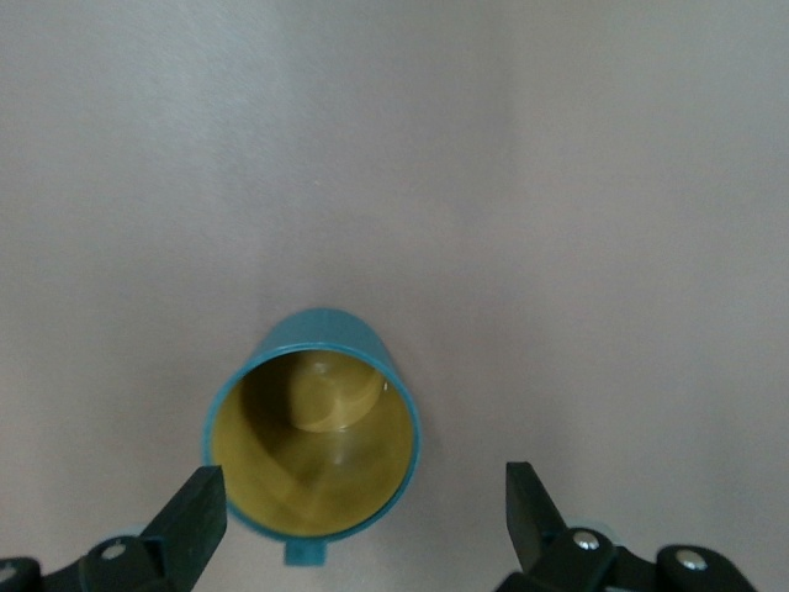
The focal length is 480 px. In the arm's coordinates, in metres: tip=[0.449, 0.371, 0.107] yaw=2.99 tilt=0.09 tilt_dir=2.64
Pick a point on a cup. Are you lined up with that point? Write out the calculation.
Cup: pixel (314, 427)
Spot straight below the gripper: (361, 383)
Gap right in the image ≈ -0.026 m
Gap up in the image ≈ -0.024 m
Image right, in the arm's axes = (cos(yaw), sin(yaw)) = (cos(2.99), sin(2.99)) = (-0.989, 0.151)
Image up, in the arm's axes = (-sin(yaw), cos(yaw)) = (-0.151, -0.989)
Move = gap right × image right + gap up × image up = -0.026 × (-0.989, 0.151) + (-0.024) × (-0.151, -0.989) = (0.029, 0.020) m
Goal = tip + move = (0.449, 0.371) + (0.029, 0.020) = (0.478, 0.391) m
Length of the move = √(0.029² + 0.020²) = 0.035 m
Lined up (within 0.02 m)? 0.035 ≥ 0.02, so no
